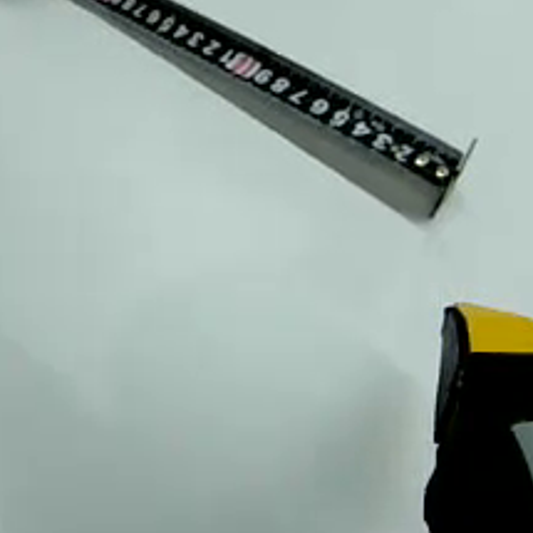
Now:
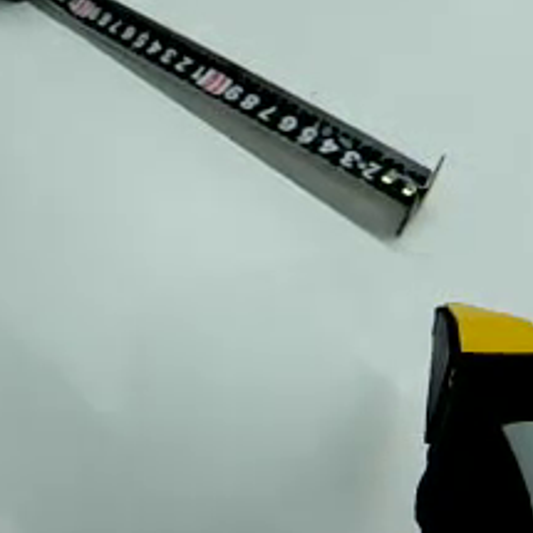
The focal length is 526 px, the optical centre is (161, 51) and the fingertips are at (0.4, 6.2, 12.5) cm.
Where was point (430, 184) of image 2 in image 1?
[461, 167]
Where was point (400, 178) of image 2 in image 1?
[433, 161]
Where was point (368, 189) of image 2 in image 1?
[401, 171]
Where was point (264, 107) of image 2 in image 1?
[294, 91]
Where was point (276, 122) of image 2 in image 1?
[307, 105]
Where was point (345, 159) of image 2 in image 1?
[378, 142]
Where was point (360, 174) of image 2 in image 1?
[393, 157]
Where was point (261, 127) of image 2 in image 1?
[292, 110]
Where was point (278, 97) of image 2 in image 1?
[309, 81]
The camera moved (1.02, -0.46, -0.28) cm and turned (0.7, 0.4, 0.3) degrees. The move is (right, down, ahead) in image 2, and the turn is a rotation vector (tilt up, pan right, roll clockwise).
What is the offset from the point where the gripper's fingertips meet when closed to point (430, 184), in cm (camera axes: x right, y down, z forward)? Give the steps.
Match in image 1: (461, 167)
Lens distortion: too large to triangulate
Depth by eye ≈ 16.4 cm
Right of the camera ≈ 9.5 cm
Down from the camera ≈ 4.7 cm
Offset = (right, down, depth) - fingertips = (9.5, 4.7, 16.4) - (0.4, 6.2, 12.5) = (9.1, -1.5, 3.9) cm
Between the fingers? no
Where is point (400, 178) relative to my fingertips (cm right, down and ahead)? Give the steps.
Match in image 1: (433, 161)
Lens distortion: too large to triangulate
Depth by eye ≈ 17.0 cm
Right of the camera ≈ 8.6 cm
Down from the camera ≈ 4.6 cm
Offset = (right, down, depth) - fingertips = (8.6, 4.6, 17.0) - (0.4, 6.2, 12.5) = (8.2, -1.6, 4.5) cm
Between the fingers? no
